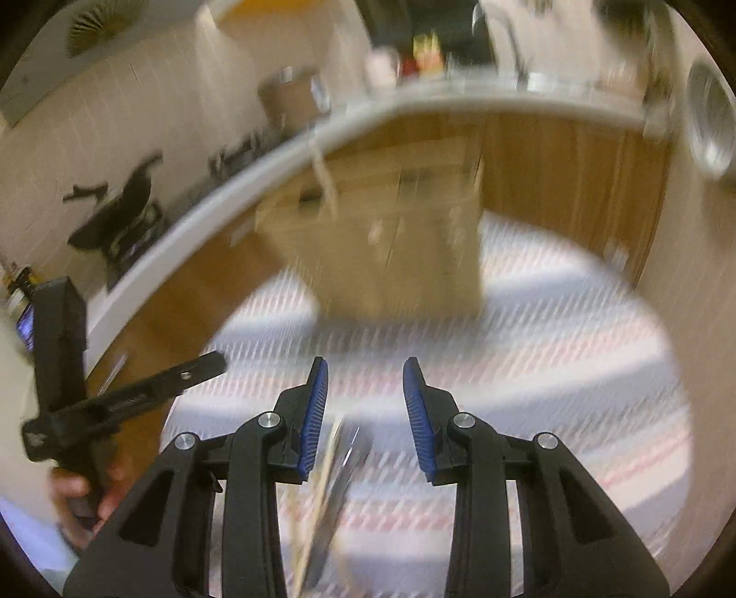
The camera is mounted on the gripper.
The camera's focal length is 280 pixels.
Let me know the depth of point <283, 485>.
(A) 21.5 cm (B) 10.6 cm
A
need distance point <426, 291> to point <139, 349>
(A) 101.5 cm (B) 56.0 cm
B
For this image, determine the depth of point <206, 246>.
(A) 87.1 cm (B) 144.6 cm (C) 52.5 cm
C
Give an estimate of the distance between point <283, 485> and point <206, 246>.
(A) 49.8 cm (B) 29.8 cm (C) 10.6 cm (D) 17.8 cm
A
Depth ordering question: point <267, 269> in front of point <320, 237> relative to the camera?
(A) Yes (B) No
B
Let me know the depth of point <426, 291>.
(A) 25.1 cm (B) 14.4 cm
A
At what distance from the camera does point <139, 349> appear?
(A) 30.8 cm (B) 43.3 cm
B
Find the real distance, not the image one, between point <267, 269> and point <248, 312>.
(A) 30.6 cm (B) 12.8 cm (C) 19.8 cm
A
